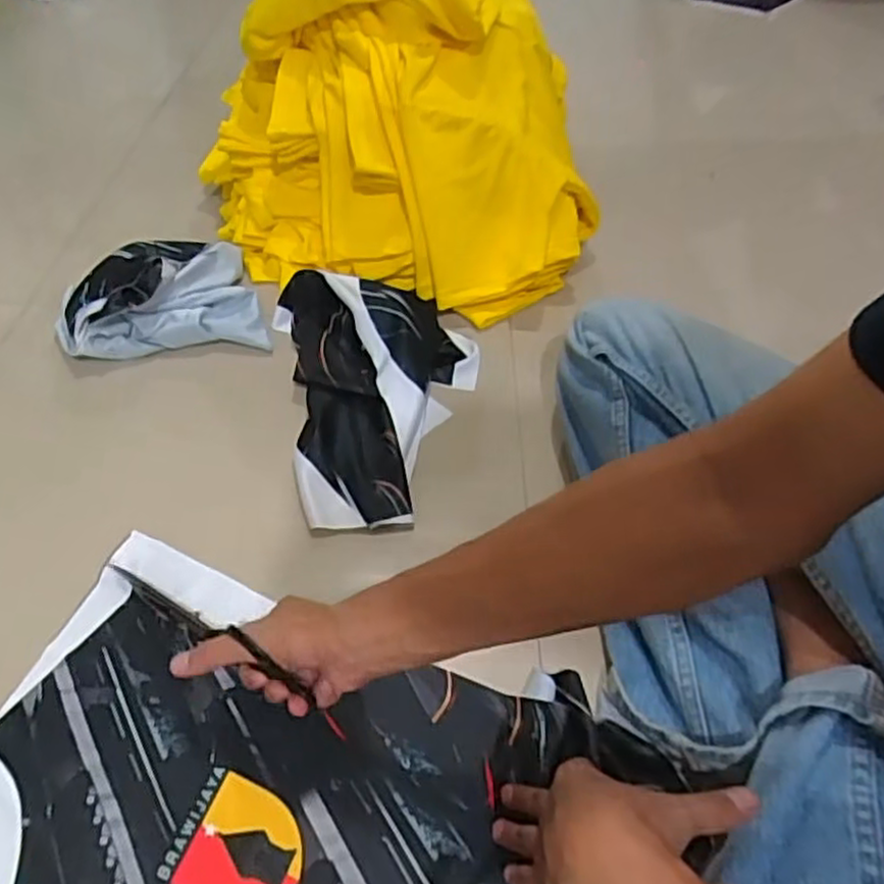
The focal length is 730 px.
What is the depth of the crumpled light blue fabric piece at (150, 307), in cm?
85.9
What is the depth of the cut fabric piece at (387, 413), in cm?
76.1
